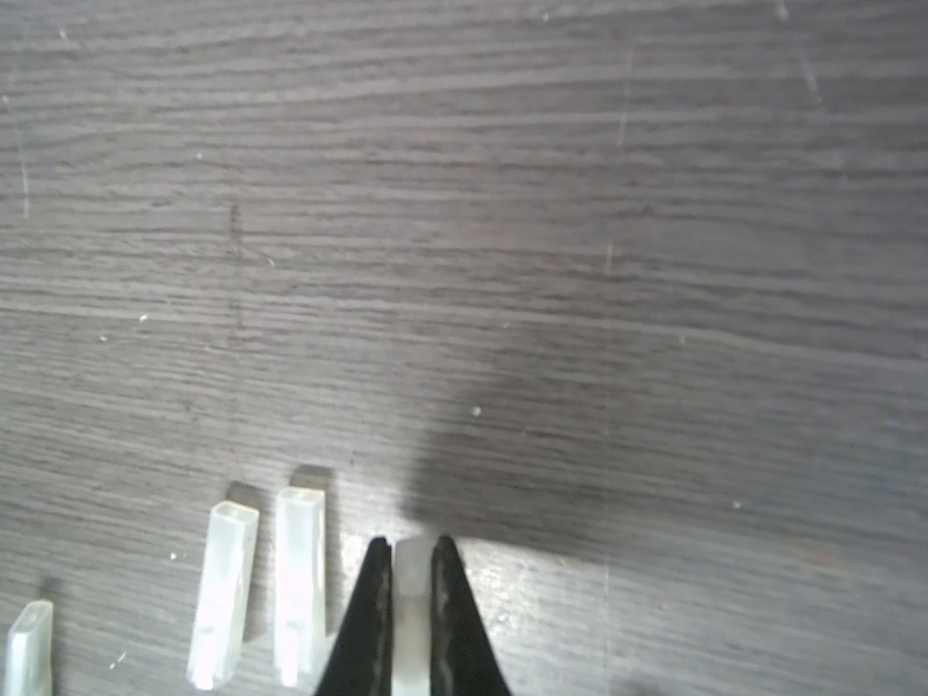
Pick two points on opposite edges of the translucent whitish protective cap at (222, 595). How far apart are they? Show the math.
Actual size ≈ 1.3 cm
Edges: (198, 593), (247, 599)
Size in pixels = √((247 − 198)² + (599 − 593)²) = 49 px
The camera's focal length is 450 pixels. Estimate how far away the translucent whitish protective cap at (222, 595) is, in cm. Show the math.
Distance from the camera = focal length × actual size / size in pixels = 450 × 1.3 / 49 = 11.9 cm
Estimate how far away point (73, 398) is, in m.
0.128
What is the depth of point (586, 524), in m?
0.099
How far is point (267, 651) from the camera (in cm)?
12.3
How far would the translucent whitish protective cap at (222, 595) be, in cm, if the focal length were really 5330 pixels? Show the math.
Distance from the camera = focal length × actual size / size in pixels = 5330 × 1.3 / 49 = 141.4 cm
